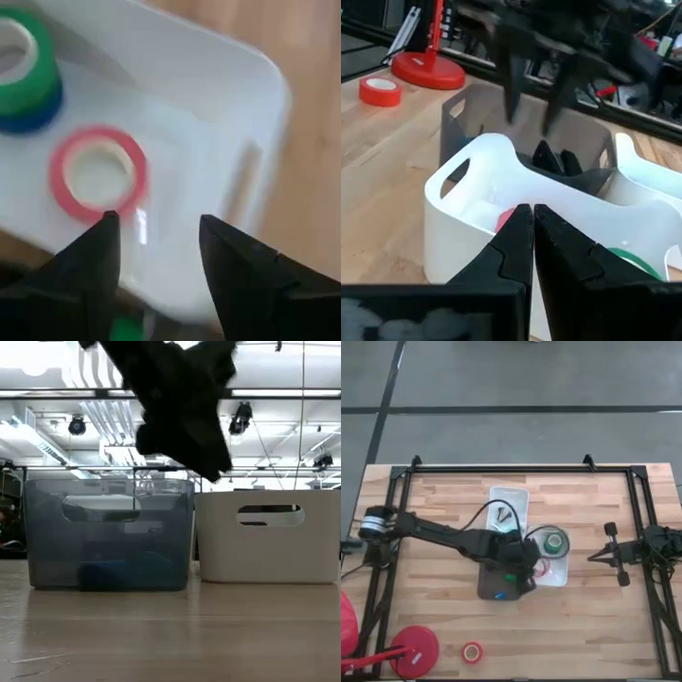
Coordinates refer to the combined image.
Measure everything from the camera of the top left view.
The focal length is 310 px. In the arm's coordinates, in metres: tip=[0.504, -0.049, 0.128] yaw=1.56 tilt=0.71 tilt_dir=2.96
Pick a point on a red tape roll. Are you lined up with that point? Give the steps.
Red tape roll: pixel (100, 173)
Spot straight below the gripper: (126, 254)
Error right in the image ≈ -0.020 m
Error up in the image ≈ 0.057 m
Image right, in the arm's axes = (cos(yaw), sin(yaw)) = (cos(1.56), sin(1.56)) = (0.011, 1.000)
Image up, in the arm's axes = (-sin(yaw), cos(yaw)) = (-1.000, 0.011)
Move = error right × image right + error up × image up = -0.020 × (0.011, 1.000) + 0.057 × (-1.000, 0.011) = (-0.057, -0.019) m
Target = tip + move = (0.504, -0.049) + (-0.057, -0.019) = (0.447, -0.068) m
Distance to move = √((-0.057)² + (-0.019)²) = 0.060 m
Lined up (within 0.02 m)? 0.060 ≥ 0.02, so no
